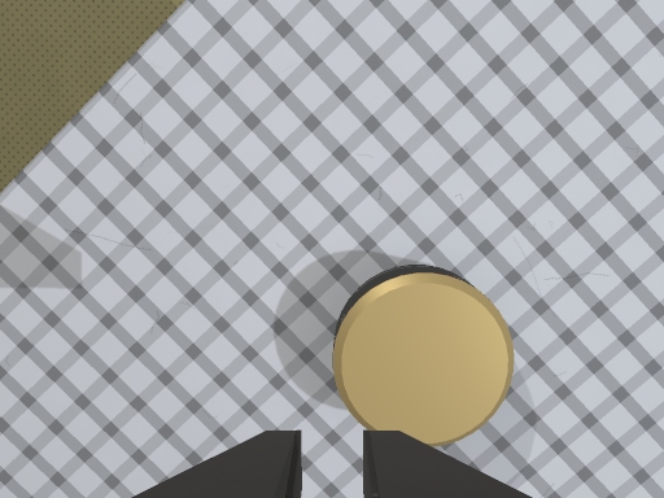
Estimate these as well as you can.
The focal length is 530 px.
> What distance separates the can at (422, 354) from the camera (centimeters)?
It's 24.4 cm away.
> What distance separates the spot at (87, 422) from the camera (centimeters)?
It's 29.0 cm away.
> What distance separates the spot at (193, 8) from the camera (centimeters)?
It's 26.2 cm away.
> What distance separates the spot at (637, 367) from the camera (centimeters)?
It's 27.8 cm away.
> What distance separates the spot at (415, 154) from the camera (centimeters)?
It's 26.8 cm away.
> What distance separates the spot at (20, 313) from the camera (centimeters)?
It's 28.3 cm away.
